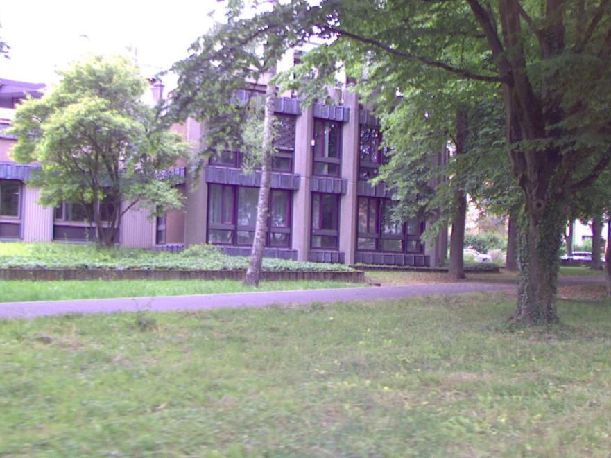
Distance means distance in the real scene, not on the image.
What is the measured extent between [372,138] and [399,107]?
14.6 m

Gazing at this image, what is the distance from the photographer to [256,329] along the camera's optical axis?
463 inches

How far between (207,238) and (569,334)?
17959 mm

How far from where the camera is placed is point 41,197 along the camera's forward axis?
23586 mm

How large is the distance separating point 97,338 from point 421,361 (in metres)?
4.53

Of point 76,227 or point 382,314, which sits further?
point 76,227

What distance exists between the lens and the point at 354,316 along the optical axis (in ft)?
45.6

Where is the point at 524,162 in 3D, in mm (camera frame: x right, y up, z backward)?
(4217, 1231, -13840)

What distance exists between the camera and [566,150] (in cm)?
1085

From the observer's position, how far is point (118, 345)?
30.1 feet

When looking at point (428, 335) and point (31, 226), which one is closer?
point (428, 335)

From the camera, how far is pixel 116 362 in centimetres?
803

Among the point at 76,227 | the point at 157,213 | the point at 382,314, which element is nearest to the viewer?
the point at 382,314

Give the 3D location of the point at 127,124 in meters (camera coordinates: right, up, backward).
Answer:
(-6.03, 3.43, -23.05)

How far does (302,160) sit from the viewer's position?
29977mm

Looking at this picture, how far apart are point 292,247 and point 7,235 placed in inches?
476

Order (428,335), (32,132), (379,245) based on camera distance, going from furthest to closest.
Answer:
(379,245) → (32,132) → (428,335)

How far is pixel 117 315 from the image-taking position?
11415 millimetres

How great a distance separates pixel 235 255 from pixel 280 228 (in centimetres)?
257

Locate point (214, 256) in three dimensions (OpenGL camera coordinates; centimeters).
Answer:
(-321, -92, -2394)

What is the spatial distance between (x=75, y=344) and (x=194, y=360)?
191cm

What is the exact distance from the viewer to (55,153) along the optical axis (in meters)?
23.7

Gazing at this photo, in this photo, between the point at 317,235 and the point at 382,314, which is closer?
the point at 382,314
